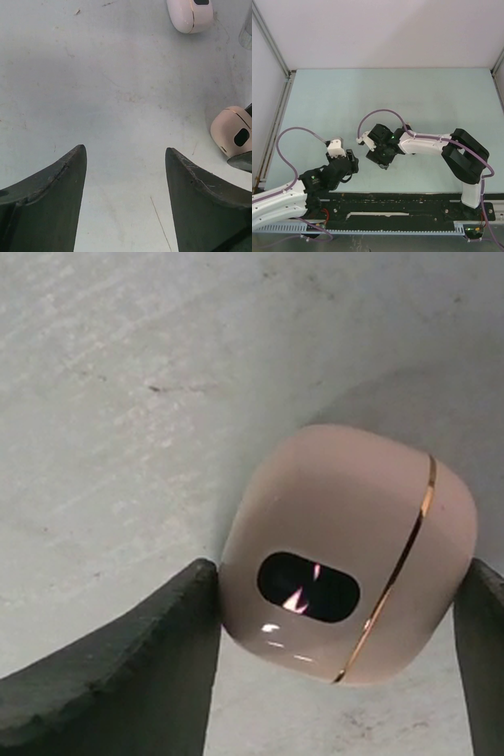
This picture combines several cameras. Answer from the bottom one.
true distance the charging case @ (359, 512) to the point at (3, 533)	8.3 cm
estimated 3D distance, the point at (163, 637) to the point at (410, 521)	4.7 cm
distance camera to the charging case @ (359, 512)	12.3 cm
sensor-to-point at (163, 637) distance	10.5 cm
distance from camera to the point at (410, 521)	12.2 cm
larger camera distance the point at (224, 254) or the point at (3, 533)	The point at (3, 533)
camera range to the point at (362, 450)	12.6 cm
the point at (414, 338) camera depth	12.5 cm
